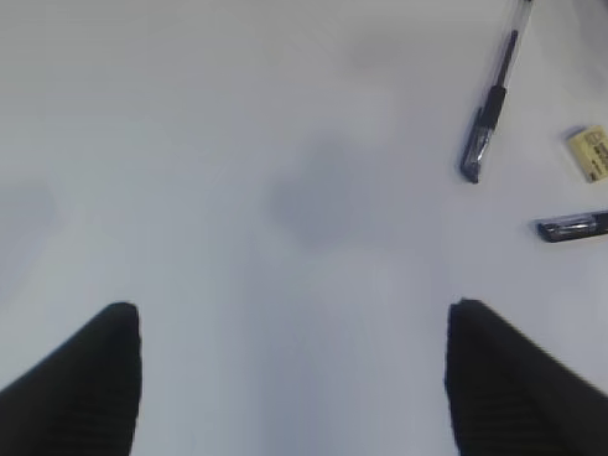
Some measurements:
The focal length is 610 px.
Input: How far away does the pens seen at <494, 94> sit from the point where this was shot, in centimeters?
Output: Roughly 39.2 cm
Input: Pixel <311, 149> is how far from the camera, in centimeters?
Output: Roughly 36.8 cm
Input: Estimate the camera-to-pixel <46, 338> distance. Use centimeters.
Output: Roughly 32.1 cm
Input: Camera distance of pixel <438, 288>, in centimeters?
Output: Roughly 36.9 cm
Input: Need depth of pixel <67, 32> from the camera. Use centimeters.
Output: Roughly 35.1 cm
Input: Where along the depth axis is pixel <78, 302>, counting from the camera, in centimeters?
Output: Roughly 32.7 cm
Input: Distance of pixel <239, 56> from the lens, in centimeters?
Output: Roughly 37.0 cm
